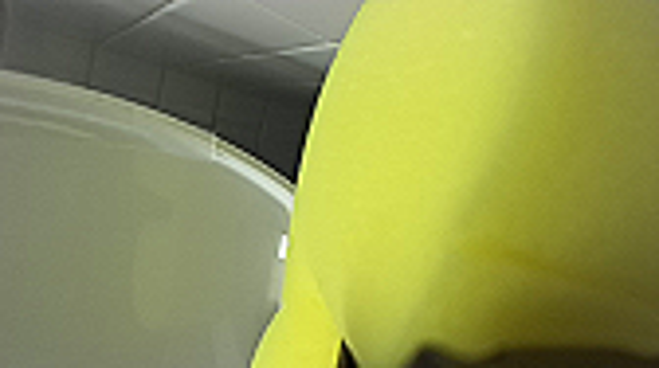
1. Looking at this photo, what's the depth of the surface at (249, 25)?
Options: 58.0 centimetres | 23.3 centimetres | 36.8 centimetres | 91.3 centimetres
23.3 centimetres
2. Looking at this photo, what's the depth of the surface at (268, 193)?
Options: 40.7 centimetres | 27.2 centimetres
27.2 centimetres
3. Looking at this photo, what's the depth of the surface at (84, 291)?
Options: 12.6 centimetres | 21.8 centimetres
21.8 centimetres
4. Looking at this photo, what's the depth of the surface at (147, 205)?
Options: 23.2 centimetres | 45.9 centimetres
23.2 centimetres
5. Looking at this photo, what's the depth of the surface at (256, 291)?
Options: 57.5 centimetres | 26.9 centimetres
26.9 centimetres
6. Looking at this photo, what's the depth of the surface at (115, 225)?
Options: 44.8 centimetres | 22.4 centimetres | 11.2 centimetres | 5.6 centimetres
22.4 centimetres
